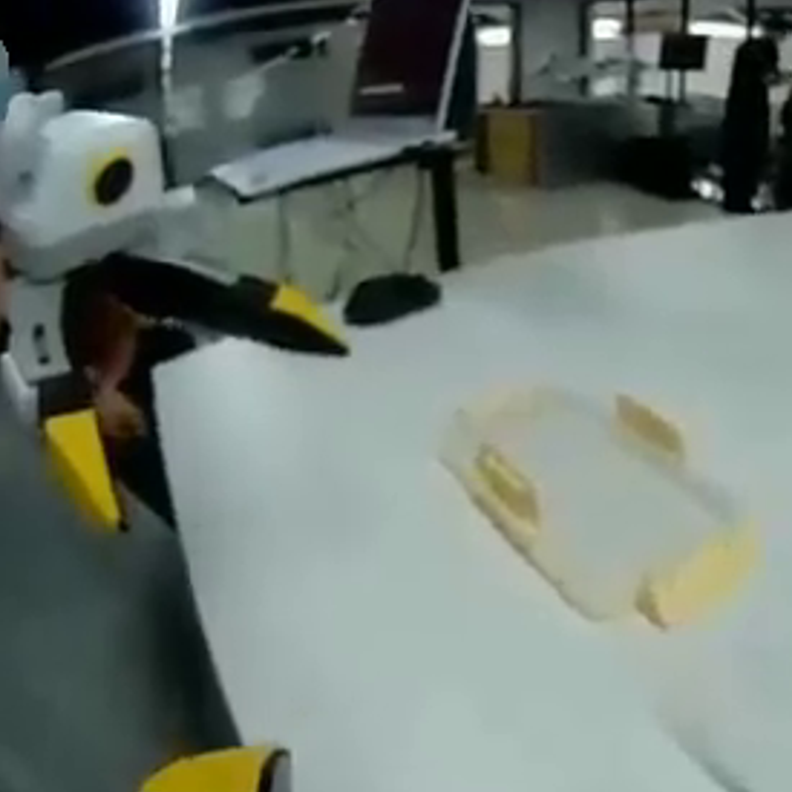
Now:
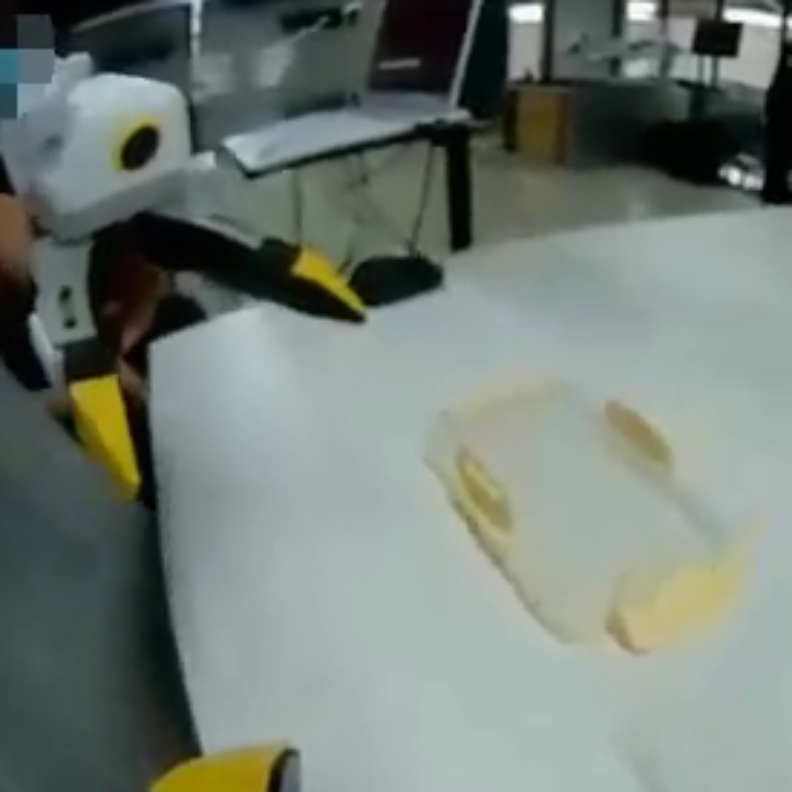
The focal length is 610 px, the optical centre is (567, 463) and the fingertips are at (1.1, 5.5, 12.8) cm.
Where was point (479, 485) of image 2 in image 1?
[502, 478]
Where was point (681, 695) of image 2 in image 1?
[707, 666]
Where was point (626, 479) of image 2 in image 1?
[640, 469]
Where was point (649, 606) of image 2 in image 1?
[670, 585]
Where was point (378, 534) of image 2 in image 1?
[396, 535]
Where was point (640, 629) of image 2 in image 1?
[667, 605]
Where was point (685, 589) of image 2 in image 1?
[702, 569]
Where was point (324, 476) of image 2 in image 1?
[342, 483]
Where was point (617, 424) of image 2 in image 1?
[629, 420]
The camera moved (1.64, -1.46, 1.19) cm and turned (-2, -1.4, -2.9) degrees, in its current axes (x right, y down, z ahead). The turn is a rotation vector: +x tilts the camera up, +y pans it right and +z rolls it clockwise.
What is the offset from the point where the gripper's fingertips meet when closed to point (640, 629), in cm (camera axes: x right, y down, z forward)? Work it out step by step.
In image 1: (667, 605)
Lens distortion: small
With the camera's turn undone = (667, 605) rotated by (2, 1.4, 2.9) degrees = (675, 588)
Parallax in y = 588 - 629 = -41 px
Pixels from centre = 588 - 463 = 125 px
Depth = (focal length * move down - pixels from centre * move ahead) / parallax = (610 * (-1.46) - 125 * 1.19) / (-41) = (-890.6 - 148.75) / (-41) = -1039.35 / (-41) = 25.3 cm
Right of the camera ≈ 3.1 cm
Down from the camera ≈ 7.1 cm
From the fingertips = (right, down, depth) - fingertips = (3.1, 7.1, 25.3) - (1.1, 5.5, 12.8) = (2.0, 1.6, 12.5) cm
Between the fingers? no
